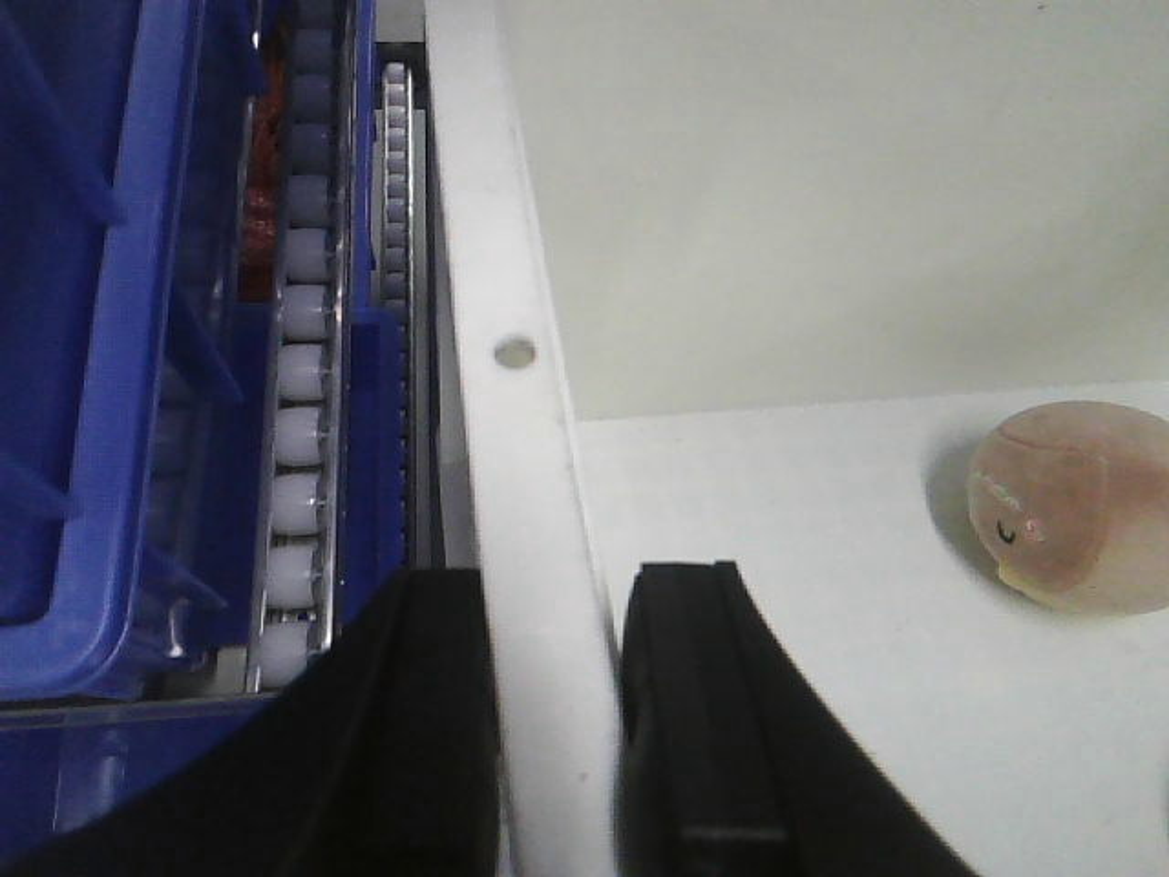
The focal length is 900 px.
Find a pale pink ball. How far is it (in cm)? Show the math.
Position in the image: (1073, 503)
Endpoints: (1067, 402), (1067, 614)
Size in pixels = 614 - 402 = 212 px
True size ≈ 7.9 cm
Depth = focal length · true size / size in pixels = 900 · 7.9 / 212 = 33.5 cm
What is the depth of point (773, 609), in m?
0.345
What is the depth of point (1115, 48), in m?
0.258
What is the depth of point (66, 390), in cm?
27.2
